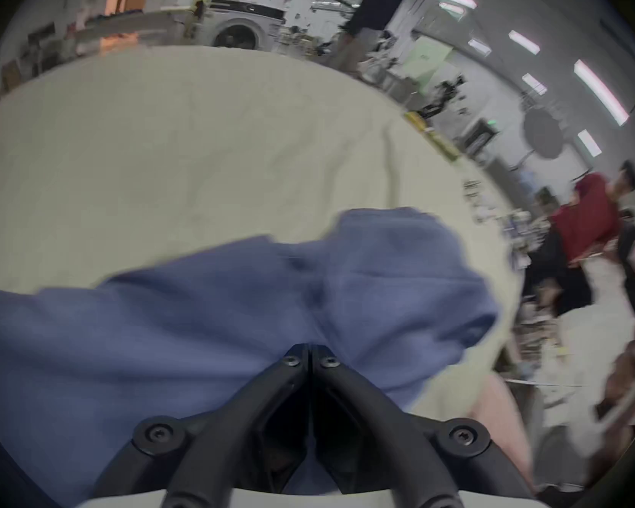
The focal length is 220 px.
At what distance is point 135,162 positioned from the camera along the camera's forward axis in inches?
5.19

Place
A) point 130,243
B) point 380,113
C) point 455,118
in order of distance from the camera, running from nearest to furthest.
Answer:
point 130,243 < point 380,113 < point 455,118

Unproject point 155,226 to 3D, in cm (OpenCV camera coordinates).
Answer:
(-10.9, -1.9, 11.8)

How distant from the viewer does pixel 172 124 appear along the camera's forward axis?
17.4 cm

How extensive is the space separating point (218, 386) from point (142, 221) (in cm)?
11.6

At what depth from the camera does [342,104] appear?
1.419 ft

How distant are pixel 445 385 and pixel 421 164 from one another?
453 mm

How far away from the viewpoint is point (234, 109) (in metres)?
0.234

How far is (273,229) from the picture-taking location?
0.162 meters

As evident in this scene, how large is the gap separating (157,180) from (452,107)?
5.340 m

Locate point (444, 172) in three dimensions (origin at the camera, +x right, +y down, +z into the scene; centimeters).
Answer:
(36.8, -23.6, 53.0)

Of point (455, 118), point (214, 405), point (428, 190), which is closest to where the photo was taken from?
point (214, 405)

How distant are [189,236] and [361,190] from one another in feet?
0.651

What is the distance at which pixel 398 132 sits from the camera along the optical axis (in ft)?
1.687

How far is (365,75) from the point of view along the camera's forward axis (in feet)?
11.911

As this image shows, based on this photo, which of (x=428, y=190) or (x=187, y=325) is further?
(x=428, y=190)

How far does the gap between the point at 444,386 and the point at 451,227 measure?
27.0 cm

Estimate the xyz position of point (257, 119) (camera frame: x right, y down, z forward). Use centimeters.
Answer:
(-7.9, -17.8, 24.3)

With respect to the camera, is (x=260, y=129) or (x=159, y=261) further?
(x=260, y=129)

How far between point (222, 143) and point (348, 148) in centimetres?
19.0

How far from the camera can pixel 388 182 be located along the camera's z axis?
302mm

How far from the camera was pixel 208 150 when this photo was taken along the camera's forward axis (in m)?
0.176

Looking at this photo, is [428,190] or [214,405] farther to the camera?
[428,190]
